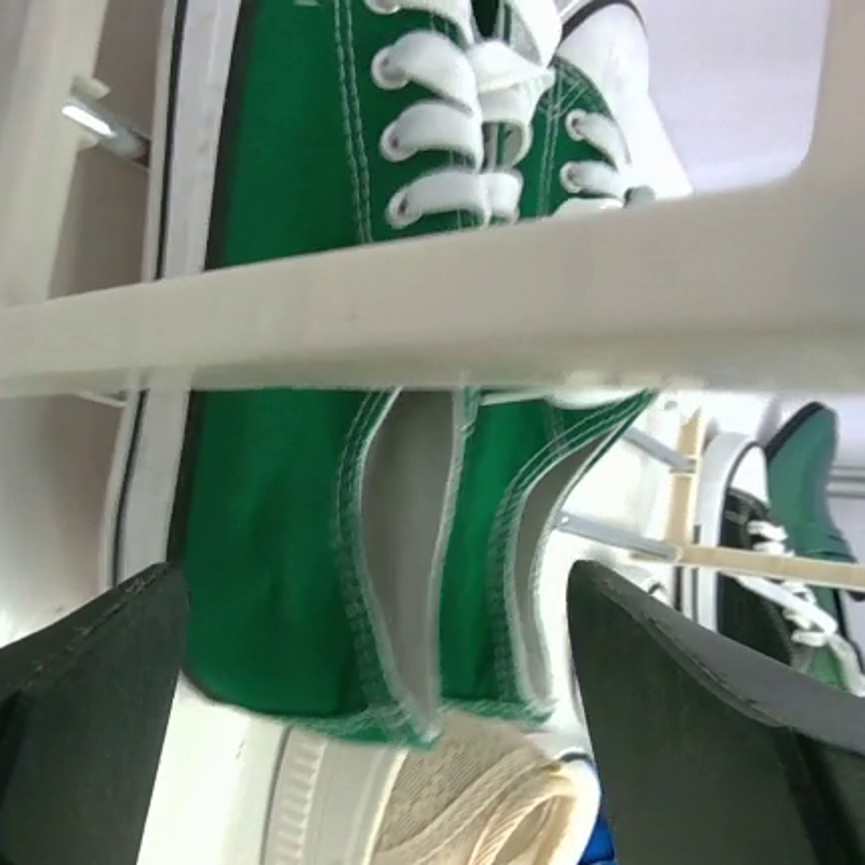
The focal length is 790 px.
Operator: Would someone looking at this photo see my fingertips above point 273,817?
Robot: Yes.
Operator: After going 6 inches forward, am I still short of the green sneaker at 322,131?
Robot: No.
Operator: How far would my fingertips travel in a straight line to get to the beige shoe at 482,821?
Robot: Roughly 128 millimetres.
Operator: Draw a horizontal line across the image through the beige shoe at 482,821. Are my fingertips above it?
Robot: Yes.
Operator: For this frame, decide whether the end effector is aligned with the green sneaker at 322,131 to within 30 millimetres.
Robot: No.
